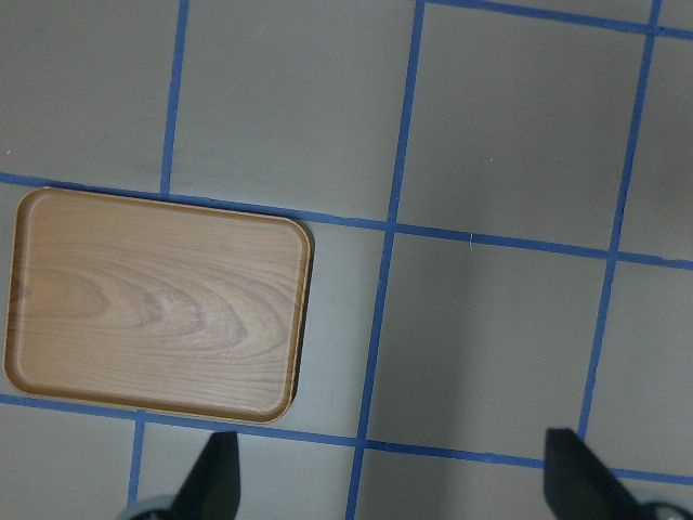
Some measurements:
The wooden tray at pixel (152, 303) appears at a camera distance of 54 cm.
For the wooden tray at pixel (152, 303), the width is 22 cm.
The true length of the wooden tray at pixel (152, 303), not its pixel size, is 32 cm.
